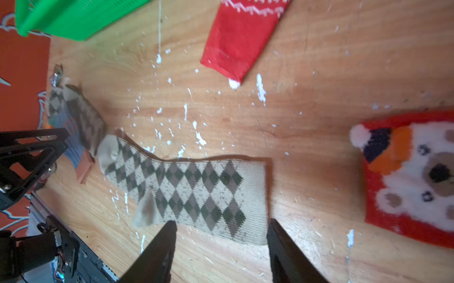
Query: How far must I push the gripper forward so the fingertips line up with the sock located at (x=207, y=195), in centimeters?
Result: Around 7.7cm forward.
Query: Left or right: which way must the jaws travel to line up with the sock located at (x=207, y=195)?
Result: The answer is left.
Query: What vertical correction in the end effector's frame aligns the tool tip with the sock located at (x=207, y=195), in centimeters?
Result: It's 5.2cm down.
